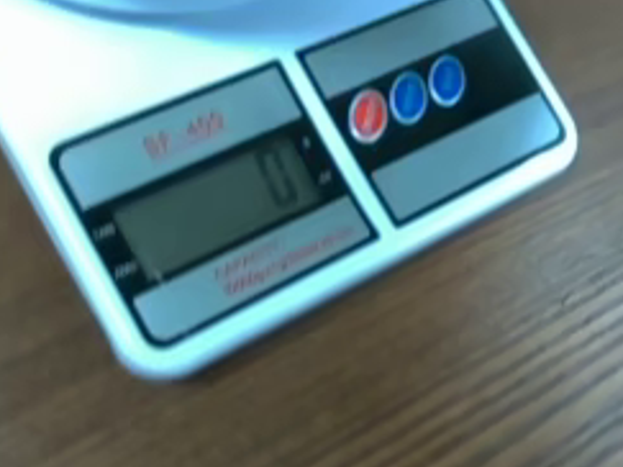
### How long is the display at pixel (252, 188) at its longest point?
Around 50 millimeters long.

